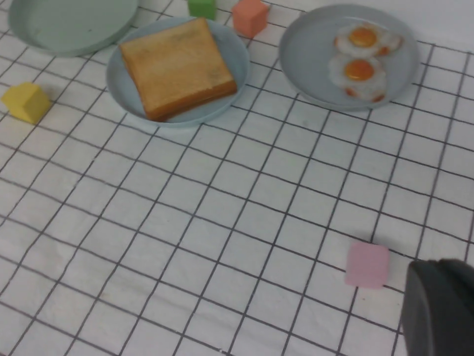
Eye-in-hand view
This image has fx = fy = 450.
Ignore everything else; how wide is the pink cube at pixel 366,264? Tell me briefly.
The span of the pink cube at pixel 366,264 from edge to edge is 4.0 centimeters.
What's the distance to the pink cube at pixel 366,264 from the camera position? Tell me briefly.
The distance from the camera to the pink cube at pixel 366,264 is 43.5 centimeters.
